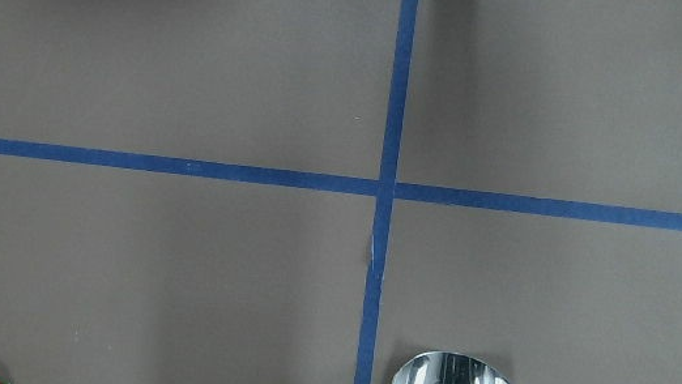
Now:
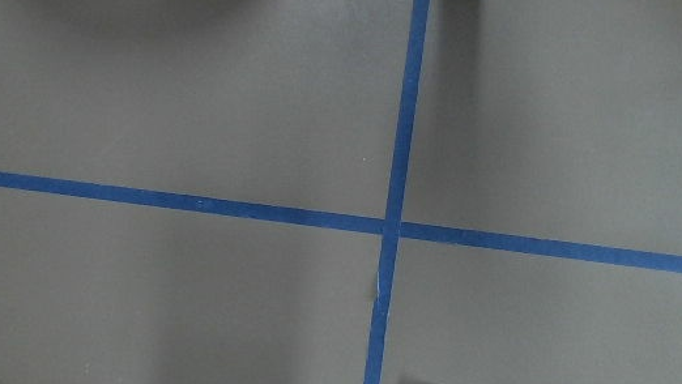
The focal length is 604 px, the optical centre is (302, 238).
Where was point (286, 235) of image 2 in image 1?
[278, 198]
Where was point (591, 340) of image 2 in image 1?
[592, 302]
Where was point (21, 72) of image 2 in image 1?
[3, 34]
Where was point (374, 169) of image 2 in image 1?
[367, 128]
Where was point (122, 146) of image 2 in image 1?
[108, 109]
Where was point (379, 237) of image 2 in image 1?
[373, 198]
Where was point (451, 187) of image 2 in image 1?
[447, 146]
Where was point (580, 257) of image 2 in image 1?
[582, 217]
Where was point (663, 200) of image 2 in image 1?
[668, 156]
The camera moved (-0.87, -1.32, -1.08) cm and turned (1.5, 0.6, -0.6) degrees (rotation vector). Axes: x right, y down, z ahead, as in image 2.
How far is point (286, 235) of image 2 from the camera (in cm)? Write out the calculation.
Same point in image 1: (278, 198)
Lens distortion: small
Corrected for the turn = (278, 198) rotated by (-1.5, -0.6, 0.6) degrees = (272, 214)
Parallax in y = 214 - 235 = -21 px
Pixels from centre = 214 - 238 = -24 px
Depth = (focal length * move down - pixels from centre * move ahead) / parallax = (604 * (-1.32) - (-24) * (-1.08)) / (-21) = (-797.28 - 25.92) / (-21) = -823.2 / (-21) = 39.2 cm
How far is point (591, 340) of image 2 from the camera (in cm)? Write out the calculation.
Same point in image 1: (592, 302)
Lens distortion: small
Corrected for the turn = (592, 302) rotated by (-1.5, -0.6, 0.6) degrees = (584, 321)
Parallax in y = 321 - 340 = -19 px
Pixels from centre = 321 - 238 = 83 px
Depth = (focal length * move down - pixels from centre * move ahead) / parallax = (604 * (-1.32) - 83 * (-1.08)) / (-19) = (-797.28 - (-89.64)) / (-19) = -707.64 / (-19) = 37.2 cm
